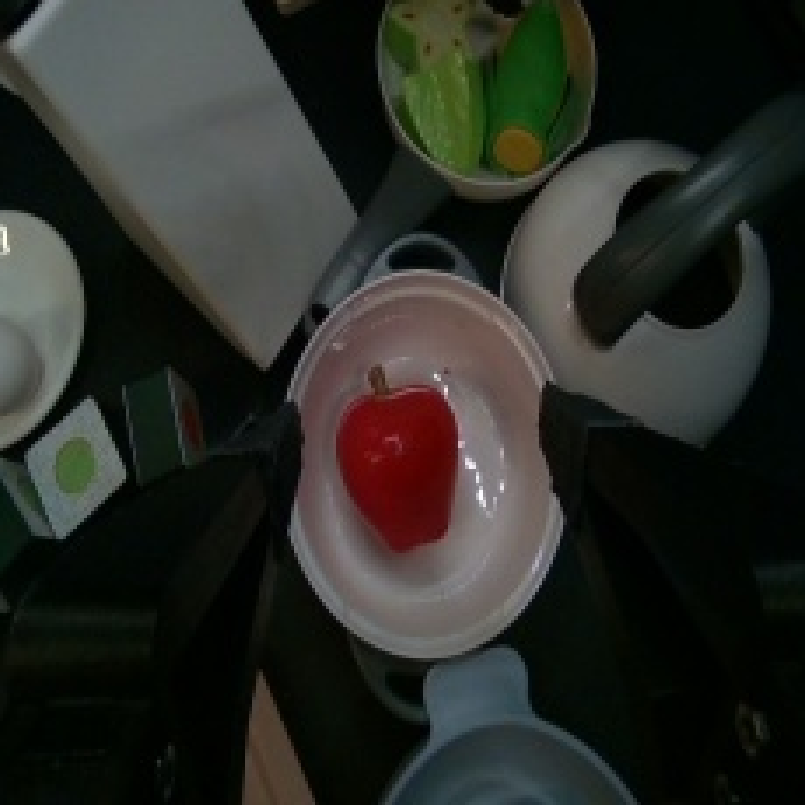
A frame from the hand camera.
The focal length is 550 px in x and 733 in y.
If your eyes travel up the frame, which of the white kettle or the red fruit at [397, 453] is the final one they meet?
A) the white kettle
B) the red fruit
A

Scanning the picture right to left like Arabic text, which would you reach first, the red fruit at [397, 453] or the white kettle?
A) the white kettle
B) the red fruit
A

If the photo were rotated 180 degrees, would the red fruit at [397, 453] be to the left or right of the grey handle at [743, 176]?
A) right
B) left
A

Suppose the arm on whichever side of the frame is closer handles the grey handle. Is that the right-side arm?
A) yes
B) no
A

